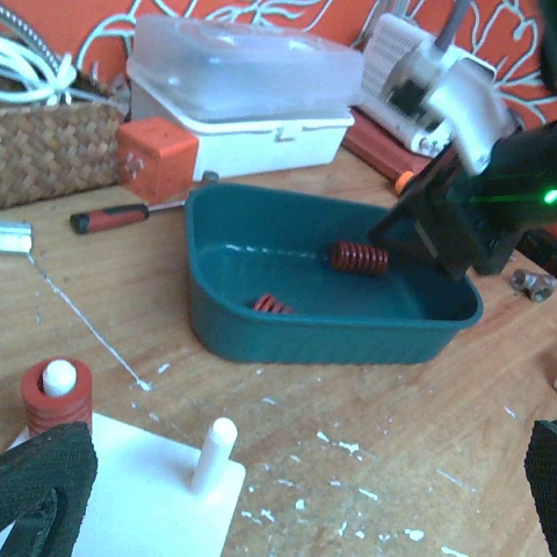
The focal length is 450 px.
### How far should I advance the hand so its fingertips are level with the white peg block? Roughly is fine.
9 cm

### How far does the red spring sit from the gripper fingertips? Roughly is fine.
16 cm

### Gripper-frame vertical error to the white peg block? Roughly is fine.
down: 13 cm

### The white peg block, left of the hand or right of it?
left

